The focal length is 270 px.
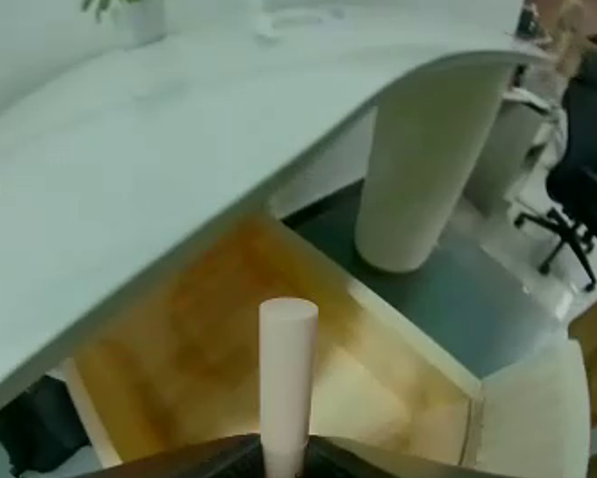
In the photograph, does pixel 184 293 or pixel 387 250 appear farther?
pixel 387 250

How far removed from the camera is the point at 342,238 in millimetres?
1090

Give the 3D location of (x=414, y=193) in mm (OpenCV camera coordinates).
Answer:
(304, -128, 707)

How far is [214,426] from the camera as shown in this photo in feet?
0.690

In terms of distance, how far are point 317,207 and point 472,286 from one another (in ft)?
2.268

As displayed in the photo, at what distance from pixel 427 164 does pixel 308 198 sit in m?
0.526

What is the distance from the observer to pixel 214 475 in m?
0.054

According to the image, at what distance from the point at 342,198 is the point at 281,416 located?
117.0 centimetres

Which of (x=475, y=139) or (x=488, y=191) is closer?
(x=475, y=139)

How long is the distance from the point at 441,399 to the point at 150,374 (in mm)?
286

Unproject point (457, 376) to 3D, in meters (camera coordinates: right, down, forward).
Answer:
(0.111, 0.088, 0.155)

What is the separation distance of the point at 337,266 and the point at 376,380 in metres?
0.130

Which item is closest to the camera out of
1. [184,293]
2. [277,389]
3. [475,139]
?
[277,389]

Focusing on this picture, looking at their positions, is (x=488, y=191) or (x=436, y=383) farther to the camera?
(x=488, y=191)

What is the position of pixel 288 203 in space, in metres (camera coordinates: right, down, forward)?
(-0.037, -0.134, 1.048)

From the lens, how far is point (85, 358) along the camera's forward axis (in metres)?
0.179

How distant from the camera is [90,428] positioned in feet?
0.413

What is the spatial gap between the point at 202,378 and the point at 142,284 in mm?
235

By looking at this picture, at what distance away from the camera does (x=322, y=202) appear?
115.2cm

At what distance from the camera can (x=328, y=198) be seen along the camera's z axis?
1.158 m

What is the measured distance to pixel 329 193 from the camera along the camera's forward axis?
1.135 m

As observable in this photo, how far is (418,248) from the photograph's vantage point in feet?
2.832

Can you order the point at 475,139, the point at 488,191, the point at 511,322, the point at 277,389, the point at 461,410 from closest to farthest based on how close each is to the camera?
the point at 277,389 → the point at 461,410 → the point at 475,139 → the point at 511,322 → the point at 488,191
